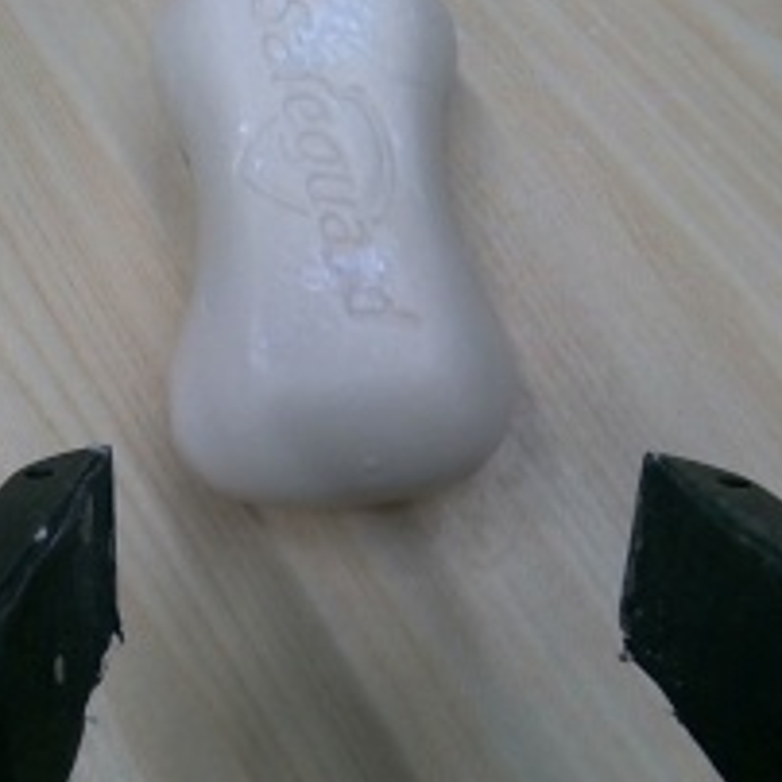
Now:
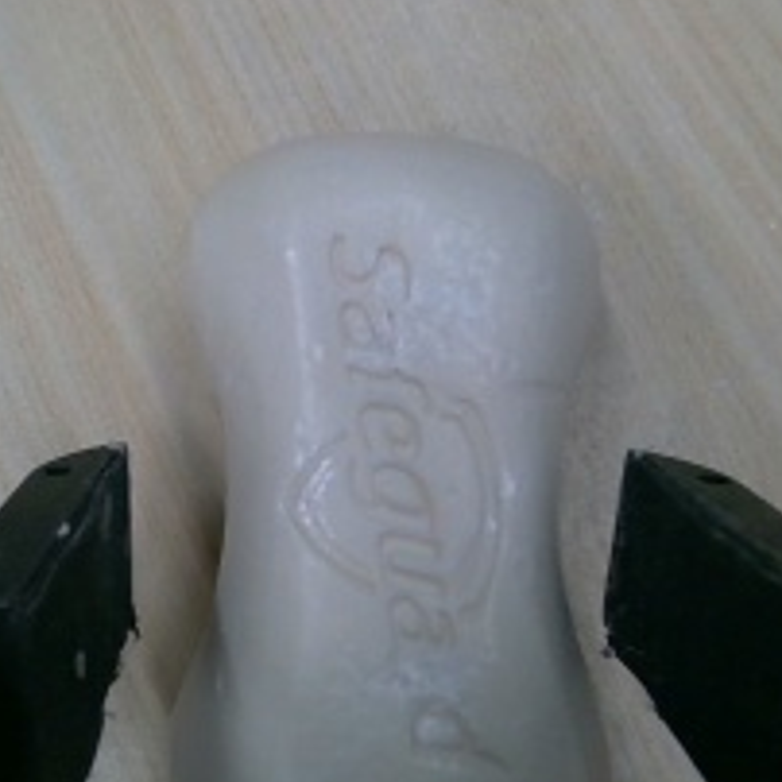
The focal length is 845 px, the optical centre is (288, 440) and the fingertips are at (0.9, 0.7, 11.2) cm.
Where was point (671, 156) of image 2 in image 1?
out of view
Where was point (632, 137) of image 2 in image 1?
out of view
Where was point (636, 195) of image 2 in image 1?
[489, 21]
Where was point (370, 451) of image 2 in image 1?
[294, 127]
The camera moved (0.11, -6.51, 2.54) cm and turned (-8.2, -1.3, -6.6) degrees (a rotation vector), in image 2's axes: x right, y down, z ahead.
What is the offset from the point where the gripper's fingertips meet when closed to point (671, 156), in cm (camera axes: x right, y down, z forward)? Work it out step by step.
In image 1: out of view, so can't triangulate
Depth ≈ 13.0 cm
Right of the camera = (x − centre x) × depth / focal length = (671 − 288) × 13.0 / 845 = 5.9 cm
Down from the camera = (y − centre y) × depth / focal length = (156 − 440) × 13.0 / 845 = -4.4 cm
Offset = (right, down, depth) − fingertips = (5.9, -4.4, 13.0) − (0.9, 0.7, 11.2) = (5.0, -5.1, 1.8) cm
If I closed now, would that point be between the fingertips? no
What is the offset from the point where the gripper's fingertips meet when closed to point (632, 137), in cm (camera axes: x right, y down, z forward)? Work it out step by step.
In image 1: out of view, so can't triangulate
Depth ≈ 13.0 cm
Right of the camera = (x − centre x) × depth / focal length = (632 − 288) × 13.0 / 845 = 5.3 cm
Down from the camera = (y − centre y) × depth / focal length = (137 − 440) × 13.0 / 845 = -4.7 cm
Offset = (right, down, depth) − fingertips = (5.3, -4.7, 13.0) − (0.9, 0.7, 11.2) = (4.4, -5.4, 1.8) cm
If I closed now, would that point be between the fingertips? no
